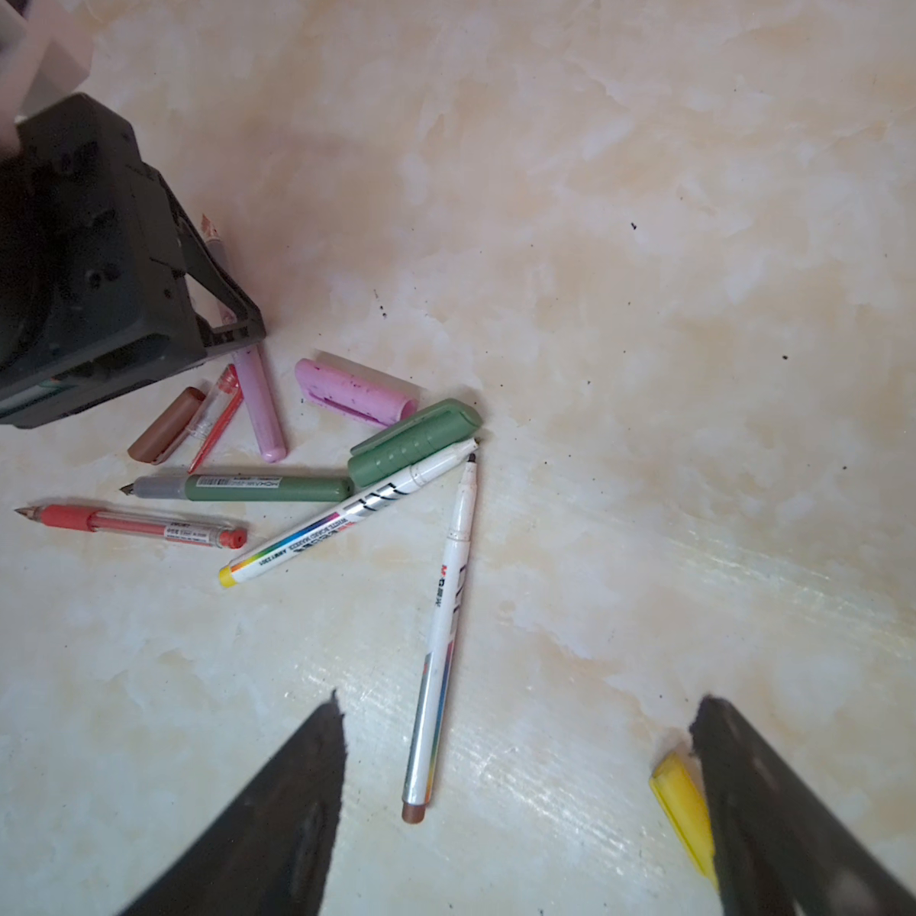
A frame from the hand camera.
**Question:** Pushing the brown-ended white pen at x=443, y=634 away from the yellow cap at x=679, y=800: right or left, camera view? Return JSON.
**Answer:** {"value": "left"}

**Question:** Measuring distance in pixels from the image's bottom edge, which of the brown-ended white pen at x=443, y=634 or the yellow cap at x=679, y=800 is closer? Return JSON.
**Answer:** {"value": "the yellow cap"}

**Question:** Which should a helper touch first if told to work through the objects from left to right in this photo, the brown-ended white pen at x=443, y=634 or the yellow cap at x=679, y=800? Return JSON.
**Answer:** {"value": "the brown-ended white pen"}

